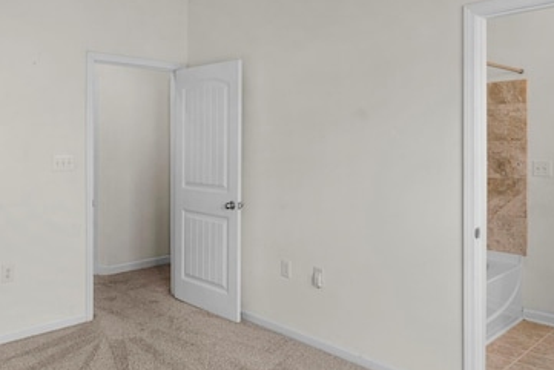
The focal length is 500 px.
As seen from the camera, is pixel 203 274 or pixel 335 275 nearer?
pixel 335 275

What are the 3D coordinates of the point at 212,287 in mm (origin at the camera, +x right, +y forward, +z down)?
(-532, 4075, 825)

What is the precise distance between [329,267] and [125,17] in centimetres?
252

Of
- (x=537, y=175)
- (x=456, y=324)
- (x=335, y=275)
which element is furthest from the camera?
(x=537, y=175)

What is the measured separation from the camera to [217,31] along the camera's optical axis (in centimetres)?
404

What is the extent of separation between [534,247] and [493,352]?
3.43 ft

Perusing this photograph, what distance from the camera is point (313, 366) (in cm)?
322

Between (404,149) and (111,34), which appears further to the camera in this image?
(111,34)

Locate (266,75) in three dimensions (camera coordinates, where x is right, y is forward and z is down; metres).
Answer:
(-0.09, 3.71, -0.82)

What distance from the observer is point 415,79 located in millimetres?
2909

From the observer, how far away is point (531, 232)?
4186mm

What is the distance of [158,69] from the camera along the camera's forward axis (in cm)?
418

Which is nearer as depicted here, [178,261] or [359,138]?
[359,138]

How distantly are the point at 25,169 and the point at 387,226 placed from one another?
2494 mm

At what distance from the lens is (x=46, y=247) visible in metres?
3.57

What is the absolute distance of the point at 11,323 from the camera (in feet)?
11.2

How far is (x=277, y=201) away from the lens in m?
3.72

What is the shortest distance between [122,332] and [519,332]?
2904mm

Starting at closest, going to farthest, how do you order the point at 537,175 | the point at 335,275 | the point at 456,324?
the point at 456,324 → the point at 335,275 → the point at 537,175

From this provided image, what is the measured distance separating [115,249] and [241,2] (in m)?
2.96

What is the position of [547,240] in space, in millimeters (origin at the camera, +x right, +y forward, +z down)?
(2053, 4097, 408)

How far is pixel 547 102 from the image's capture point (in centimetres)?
403

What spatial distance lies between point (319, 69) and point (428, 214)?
46.5 inches
